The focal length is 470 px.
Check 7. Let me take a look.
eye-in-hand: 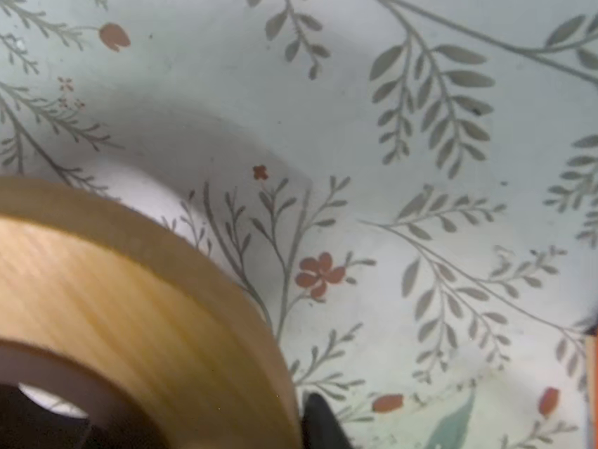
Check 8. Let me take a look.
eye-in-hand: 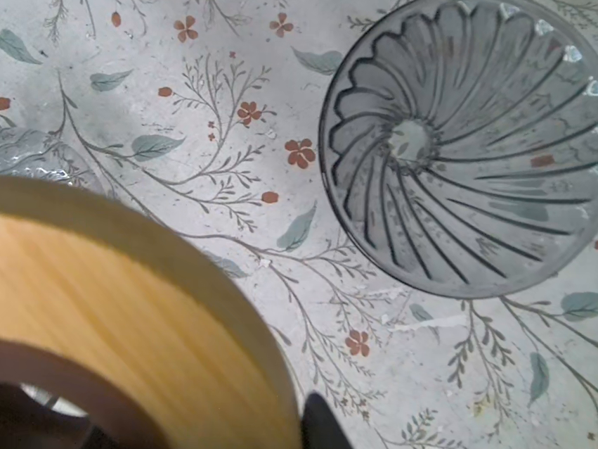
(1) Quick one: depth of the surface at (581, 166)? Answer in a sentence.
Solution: Seen from the camera, the surface at (581, 166) lies at a depth of 20.4 centimetres.
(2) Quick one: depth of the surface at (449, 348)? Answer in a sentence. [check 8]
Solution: Judging by eye, the surface at (449, 348) is 29.2 centimetres from the camera.
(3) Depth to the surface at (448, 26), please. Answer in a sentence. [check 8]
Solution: The z-distance from the camera to the surface at (448, 26) is 19.2 centimetres.
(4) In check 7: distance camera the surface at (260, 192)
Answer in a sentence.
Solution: The estimated depth of the surface at (260, 192) from the camera is 12.4 centimetres.
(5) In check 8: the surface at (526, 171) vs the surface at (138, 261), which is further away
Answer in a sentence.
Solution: Of the surface at (526, 171) and the surface at (138, 261), the one farther from the camera is the surface at (526, 171).
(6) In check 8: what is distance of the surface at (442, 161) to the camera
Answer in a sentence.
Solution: The surface at (442, 161) sits 26.6 centimetres from the camera.
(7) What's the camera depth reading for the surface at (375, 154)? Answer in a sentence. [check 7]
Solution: The scene depth at the surface at (375, 154) is 12.6 centimetres.
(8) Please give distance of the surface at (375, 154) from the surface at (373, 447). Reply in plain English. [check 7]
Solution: Straight-line distance, the surface at (375, 154) to the surface at (373, 447): 9.1 centimetres.
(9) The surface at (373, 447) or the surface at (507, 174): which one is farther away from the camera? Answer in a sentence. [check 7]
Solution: Between the surface at (373, 447) and the surface at (507, 174), the more distant from the lens is the surface at (373, 447).
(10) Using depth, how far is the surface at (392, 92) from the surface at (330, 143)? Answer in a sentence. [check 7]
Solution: The direct distance between the surface at (392, 92) and the surface at (330, 143) works out to 1.9 centimetres.
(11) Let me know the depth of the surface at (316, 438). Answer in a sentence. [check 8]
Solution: The camera is separated from the surface at (316, 438) by 8.8 centimetres.
